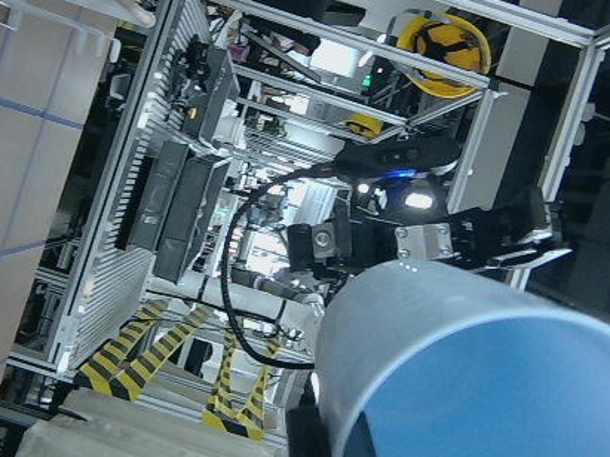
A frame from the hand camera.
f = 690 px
<question>Tell me the distance from the viewpoint to the spot at [15, 325]. (in m) No need to be exact. Leave out the unit.</question>
<answer>1.3</answer>
<question>What's the depth of the spot at [555, 144] in this frame? (in m) No need to be exact. Leave out the unit.</question>
<answer>1.4</answer>
<question>Estimate how far from the lens the spot at [567, 141] is. (in m) No need to be exact. Leave out the unit.</question>
<answer>1.4</answer>
<question>Is the camera more than 3 m away from the spot at [34, 251]? Yes or no?</question>
<answer>No.</answer>
<question>The spot at [27, 239] and the spot at [538, 367]: which one is nearer to the camera?</question>
<answer>spot at [538, 367]</answer>
<question>is the spot at [604, 40] closer than 3 m to the camera
Yes or no?</question>
<answer>Yes.</answer>
